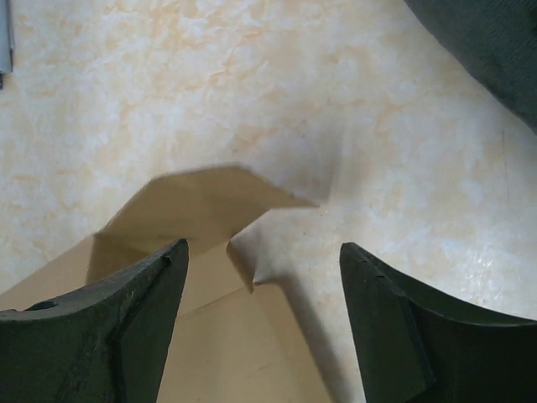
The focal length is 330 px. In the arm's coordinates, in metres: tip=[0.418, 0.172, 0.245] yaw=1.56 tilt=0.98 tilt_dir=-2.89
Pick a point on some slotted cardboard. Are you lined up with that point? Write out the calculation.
Slotted cardboard: at (239, 350)
Spot straight below the gripper: (338, 233)
Error right in the picture ≈ -0.123 m
Error up in the picture ≈ -0.146 m
Picture right, in the arm's axes = (cos(yaw), sin(yaw)) = (cos(1.56), sin(1.56)) = (0.011, 1.000)
Picture up, in the arm's axes = (-sin(yaw), cos(yaw)) = (-1.000, 0.011)
Move = error right × picture right + error up × picture up = -0.123 × (0.011, 1.000) + (-0.146) × (-1.000, 0.011) = (0.145, -0.125) m
Goal = tip + move = (0.418, 0.172) + (0.145, -0.125) = (0.563, 0.047) m
Length of the move = √(0.145² + (-0.125)²) = 0.191 m
Lined up (within 0.02 m)? 0.191 ≥ 0.02, so no
